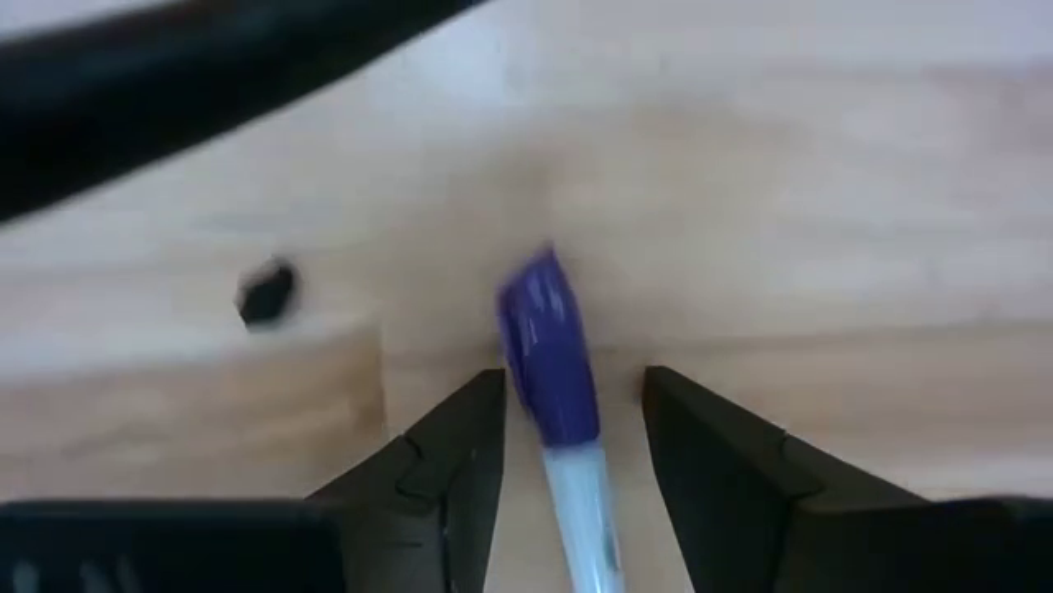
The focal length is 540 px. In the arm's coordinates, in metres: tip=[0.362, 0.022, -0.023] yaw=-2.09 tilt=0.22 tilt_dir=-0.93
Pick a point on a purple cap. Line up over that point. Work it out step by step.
Purple cap: pixel (535, 331)
Going straight down, the gripper lands at: (579, 394)
Error right in the image ≈ -0.011 m
Error up in the image ≈ 0.017 m
Image right, in the arm's axes = (cos(yaw), sin(yaw)) = (cos(-2.09), sin(-2.09)) = (-0.496, -0.868)
Image up, in the arm's axes = (-sin(yaw), cos(yaw)) = (0.868, -0.496)
Move = error right · image right + error up · image up = -0.011 · (-0.496, -0.868) + 0.017 · (0.868, -0.496) = (0.020, 0.001) m
New position = tip + move = (0.362, 0.022) + (0.020, 0.001) = (0.382, 0.023) m
Length of the move = √(0.020² + 0.001²) = 0.02002 m
Lined up before moving (within 0.02 m)? 0.02002 ≥ 0.02, so no
